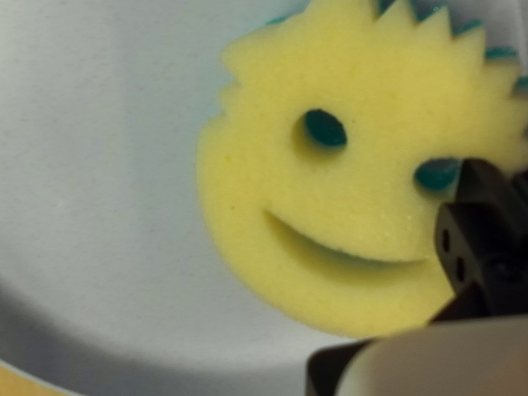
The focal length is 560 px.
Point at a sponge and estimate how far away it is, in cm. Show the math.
Position in the image: (317, 201)
Edges: (258, 296), (446, 7)
Apparent size = √((446 − 258)² + (296 − 7)²) = 345 px
Physical size ≈ 9.9 cm
Distance from the camera = focal length × physical size / apparent size = 560 × 9.9 / 345 = 16.1 cm
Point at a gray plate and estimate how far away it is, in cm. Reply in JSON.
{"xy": [42, 170], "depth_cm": 20.1}
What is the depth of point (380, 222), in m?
0.161
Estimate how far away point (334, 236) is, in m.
0.166
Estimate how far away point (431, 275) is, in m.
0.166
